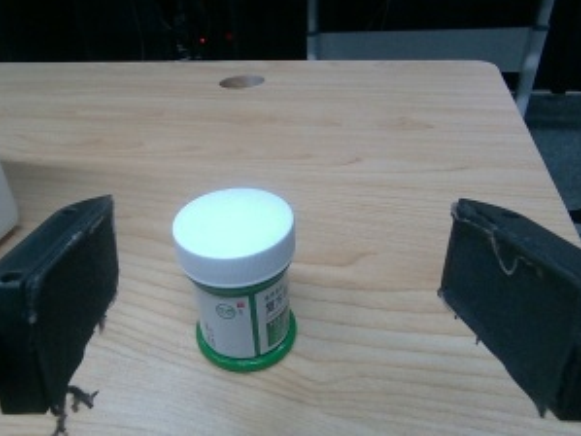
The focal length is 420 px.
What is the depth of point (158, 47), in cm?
176.7
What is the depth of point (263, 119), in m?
0.358
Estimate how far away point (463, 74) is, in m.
0.413
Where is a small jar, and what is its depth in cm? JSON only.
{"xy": [234, 238], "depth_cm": 13.5}
